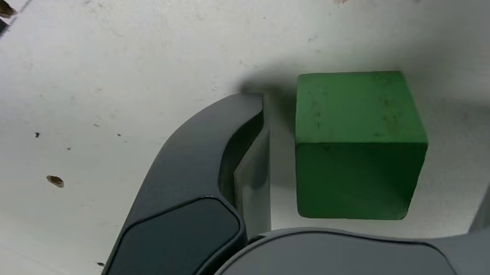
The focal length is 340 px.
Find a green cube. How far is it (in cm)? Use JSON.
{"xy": [353, 143], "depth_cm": 9.7}
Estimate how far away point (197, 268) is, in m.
0.063
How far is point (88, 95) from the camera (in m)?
0.148
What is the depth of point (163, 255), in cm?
6.6
